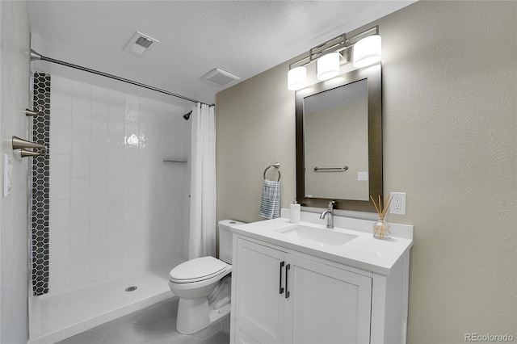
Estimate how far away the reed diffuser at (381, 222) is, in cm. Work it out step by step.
Opposite edges: (380, 195), (382, 239)
Real span: about 24.9 cm
Apparent span = sqrt((382 - 380)^2 + (239 - 195)^2) = 44 px
Focal length: about 220 px
Distance from the camera = focal length * real span / apparent span = 220 * 24.9 / 44 = 124.5 cm
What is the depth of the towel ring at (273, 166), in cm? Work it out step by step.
Opposite edges: (277, 162), (277, 181)
Real span: about 15.9 cm
Apparent span = 181 - 162 = 19 px
Distance from the camera = focal length * real span / apparent span = 220 * 15.9 / 19 = 184.1 cm
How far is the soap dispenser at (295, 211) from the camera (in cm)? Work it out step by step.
Opposite edges: (295, 199), (295, 223)
Real span: about 18.2 cm
Apparent span = 223 - 199 = 24 px
Distance from the camera = focal length * real span / apparent span = 220 * 18.2 / 24 = 166.8 cm
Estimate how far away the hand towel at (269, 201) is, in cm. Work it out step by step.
Opposite edges: (270, 180), (269, 219)
Real span: about 32.7 cm
Apparent span = sqrt((270 - 269)^2 + (219 - 180)^2) = 39 px
Distance from the camera = focal length * real span / apparent span = 220 * 32.7 / 39 = 184.5 cm
